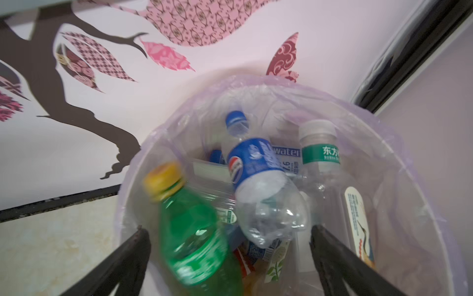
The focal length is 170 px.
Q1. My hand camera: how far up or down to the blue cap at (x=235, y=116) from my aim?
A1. 1.1 cm up.

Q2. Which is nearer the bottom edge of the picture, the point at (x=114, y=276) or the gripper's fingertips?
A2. The point at (x=114, y=276).

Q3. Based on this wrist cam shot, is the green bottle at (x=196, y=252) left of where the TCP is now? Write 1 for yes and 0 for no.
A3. 1

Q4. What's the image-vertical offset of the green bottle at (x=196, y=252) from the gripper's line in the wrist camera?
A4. 4.7 cm down.

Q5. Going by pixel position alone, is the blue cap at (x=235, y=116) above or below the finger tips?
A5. Above.

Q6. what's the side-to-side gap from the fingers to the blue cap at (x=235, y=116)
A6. 1.1 cm right.

